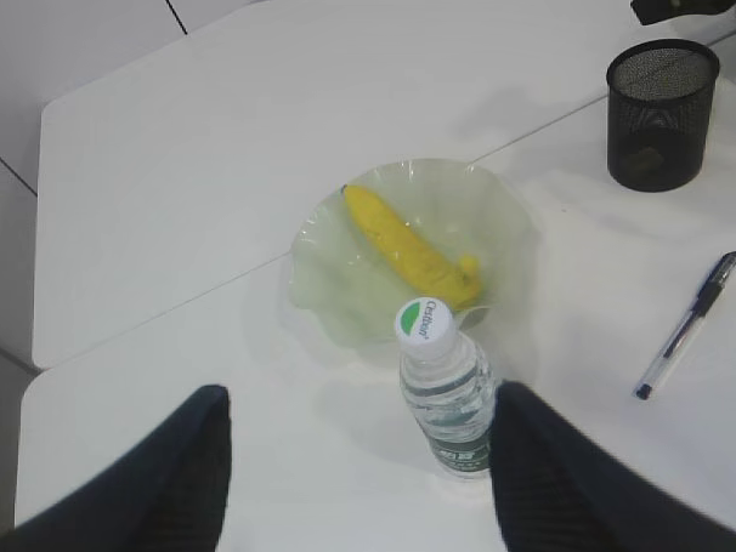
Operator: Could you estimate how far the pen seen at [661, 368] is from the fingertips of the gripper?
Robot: approx 402 millimeters
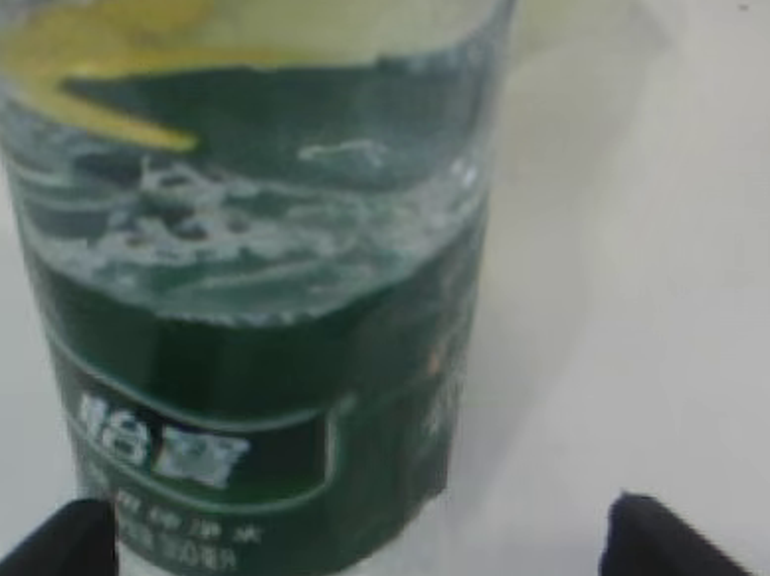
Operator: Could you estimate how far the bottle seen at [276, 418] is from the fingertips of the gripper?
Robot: approx 22 millimeters
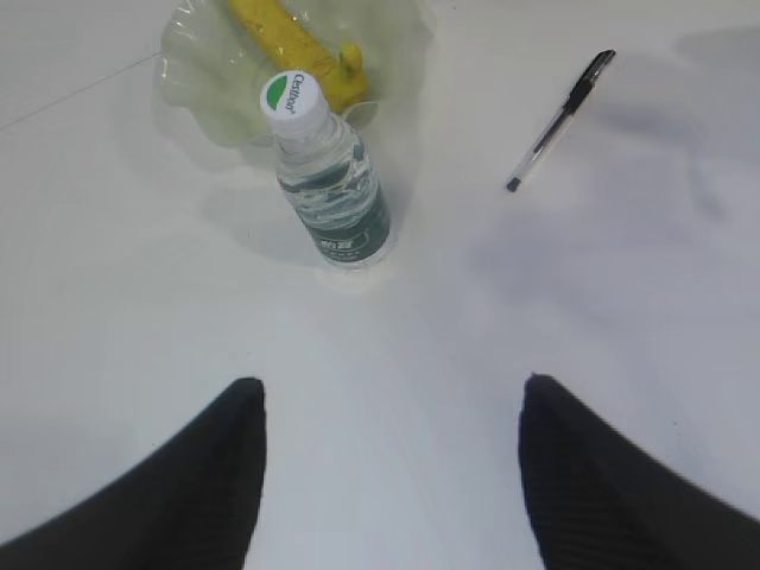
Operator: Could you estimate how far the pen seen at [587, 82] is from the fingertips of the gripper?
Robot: approx 431 millimeters
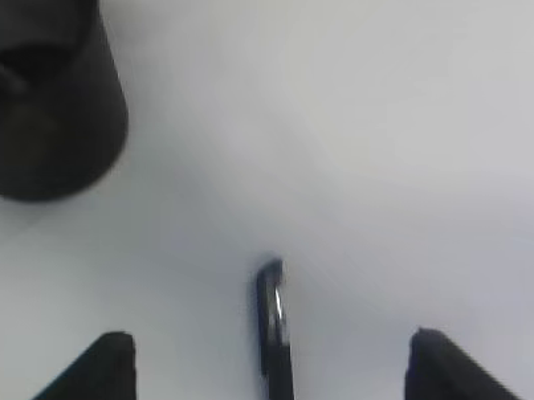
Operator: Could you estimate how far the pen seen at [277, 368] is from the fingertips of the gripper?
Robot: approx 159 millimeters
